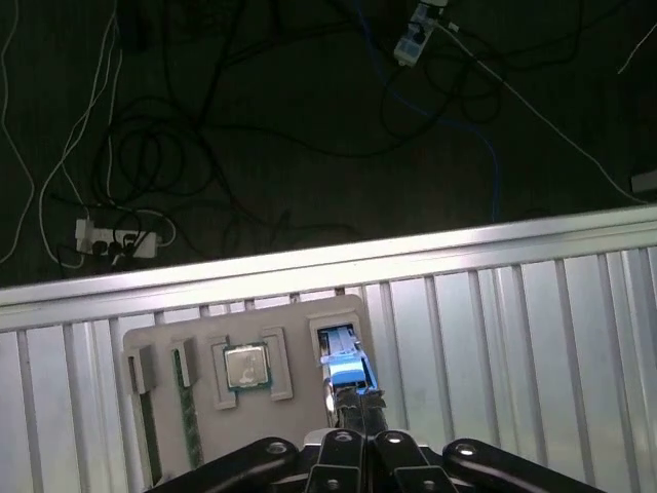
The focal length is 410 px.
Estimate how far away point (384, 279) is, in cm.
35.7
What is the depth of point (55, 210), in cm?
115.5
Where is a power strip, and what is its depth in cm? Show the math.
Location: (87, 235)
Endpoints: (76, 234), (156, 248)
Size in the image = √((156 - 76)² + (248 - 234)²) = 81 px
Physical size ≈ 23.0 cm
Depth = focal length × physical size / size in the image = 410 × 23.0 / 81 = 116.4 cm
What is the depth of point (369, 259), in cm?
35.8
